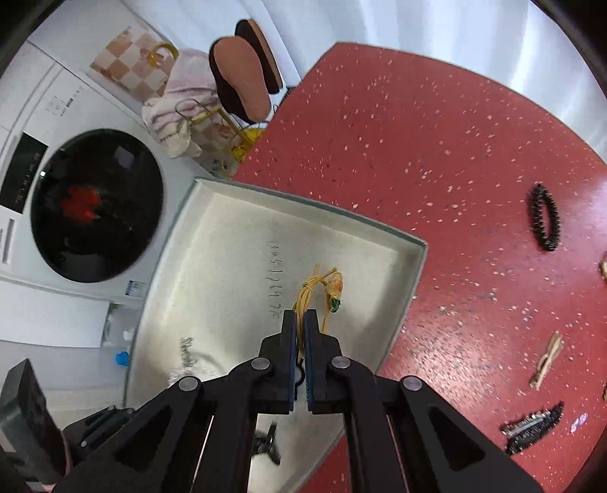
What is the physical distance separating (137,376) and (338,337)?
0.229 m

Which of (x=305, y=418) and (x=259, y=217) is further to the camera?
(x=259, y=217)

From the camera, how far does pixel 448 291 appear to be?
0.147m

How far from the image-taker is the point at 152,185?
639mm

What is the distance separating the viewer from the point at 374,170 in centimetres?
18.6

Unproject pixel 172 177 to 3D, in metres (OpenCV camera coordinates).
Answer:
(-0.439, -0.287, 0.701)

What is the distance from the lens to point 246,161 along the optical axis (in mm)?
229

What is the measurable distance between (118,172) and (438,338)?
0.794 meters

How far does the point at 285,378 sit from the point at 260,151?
22.1cm

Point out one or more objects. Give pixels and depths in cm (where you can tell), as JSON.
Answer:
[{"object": "yellow cord necklace", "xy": [306, 295]}, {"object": "black beaded bracelet", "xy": [545, 218]}, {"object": "tray", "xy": [414, 273], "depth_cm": 13.6}, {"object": "black sparkly clip", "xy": [531, 427]}, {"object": "red table", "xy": [436, 152], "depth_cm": 17.0}, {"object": "tan bow clip", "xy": [546, 364]}]

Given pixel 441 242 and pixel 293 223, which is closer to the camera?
pixel 441 242

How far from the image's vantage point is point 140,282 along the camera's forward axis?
0.755m

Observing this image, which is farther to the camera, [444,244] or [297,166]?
[297,166]

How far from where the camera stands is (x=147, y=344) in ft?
0.675

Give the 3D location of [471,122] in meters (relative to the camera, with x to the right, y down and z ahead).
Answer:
(0.183, -0.144, 0.162)

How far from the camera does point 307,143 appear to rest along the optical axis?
0.213 meters

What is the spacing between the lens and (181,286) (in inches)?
8.59

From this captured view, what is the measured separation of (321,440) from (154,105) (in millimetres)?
651
